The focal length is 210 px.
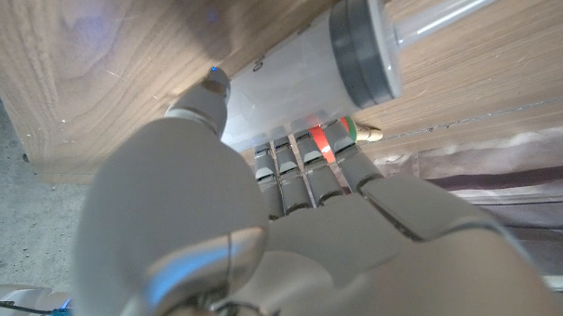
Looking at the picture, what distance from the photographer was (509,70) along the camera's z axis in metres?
0.185

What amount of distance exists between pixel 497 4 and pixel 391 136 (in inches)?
11.40

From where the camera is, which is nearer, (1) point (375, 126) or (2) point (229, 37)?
(2) point (229, 37)

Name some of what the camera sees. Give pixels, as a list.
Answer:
- grey plunger seal [364,46]
- white barrel [288,70]

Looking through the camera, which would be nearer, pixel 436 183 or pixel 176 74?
pixel 176 74

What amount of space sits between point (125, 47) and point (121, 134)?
181 mm

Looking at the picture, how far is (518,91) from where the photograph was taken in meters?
0.232

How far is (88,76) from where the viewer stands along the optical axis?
14.7cm

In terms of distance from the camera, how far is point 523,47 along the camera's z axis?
6.07 inches

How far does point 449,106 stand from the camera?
0.260m

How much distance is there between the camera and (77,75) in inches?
5.69

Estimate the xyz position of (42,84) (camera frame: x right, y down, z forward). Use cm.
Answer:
(-17.0, -4.8, 15.1)

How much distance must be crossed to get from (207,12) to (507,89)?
30.6cm

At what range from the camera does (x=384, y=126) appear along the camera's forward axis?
323 millimetres

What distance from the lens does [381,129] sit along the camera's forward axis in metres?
0.336

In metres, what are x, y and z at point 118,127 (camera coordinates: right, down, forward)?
(-0.187, -0.032, 0.241)

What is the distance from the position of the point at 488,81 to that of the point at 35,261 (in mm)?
1006

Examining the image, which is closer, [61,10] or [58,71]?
[61,10]
